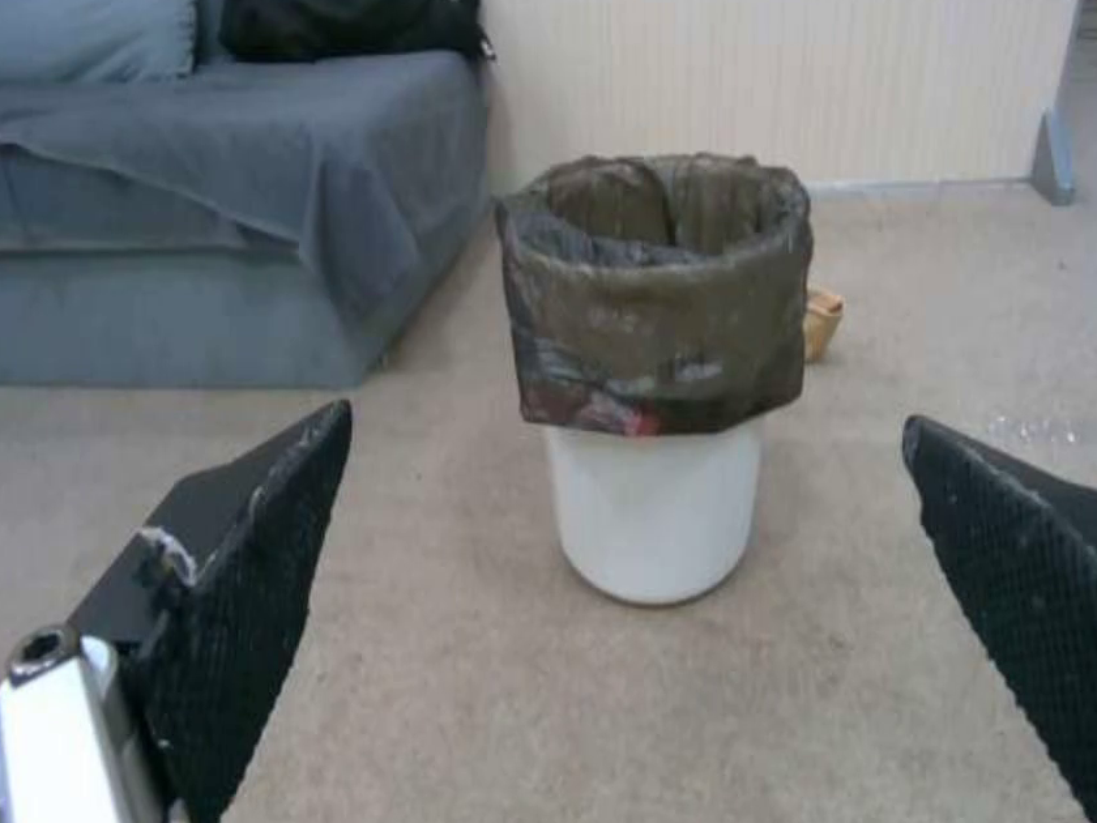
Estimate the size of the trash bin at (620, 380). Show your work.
Physical size ~ 23.8 cm
Endpoints: (519, 383), (802, 376)
Size in pixels = sqrt((802 - 519)**2 + (383 - 376)**2) = 283 px
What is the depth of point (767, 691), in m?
0.51
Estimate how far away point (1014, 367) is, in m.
0.81
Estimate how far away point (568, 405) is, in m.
0.48
